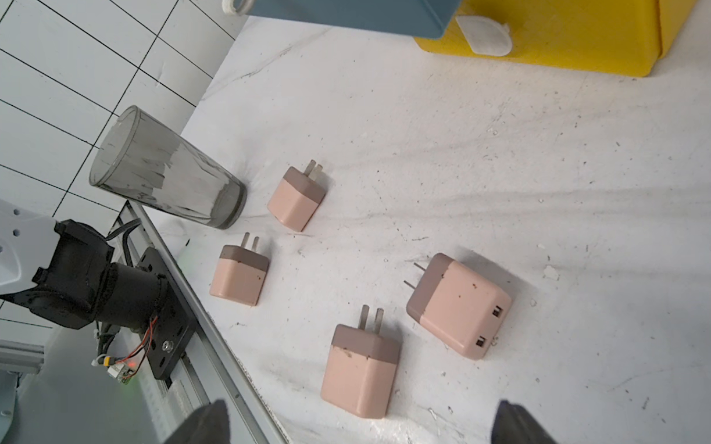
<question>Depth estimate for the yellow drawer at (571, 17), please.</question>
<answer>20.8 cm</answer>
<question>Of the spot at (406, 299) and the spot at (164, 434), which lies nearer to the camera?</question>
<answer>the spot at (406, 299)</answer>
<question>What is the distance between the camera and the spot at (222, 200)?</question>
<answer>43.3 cm</answer>
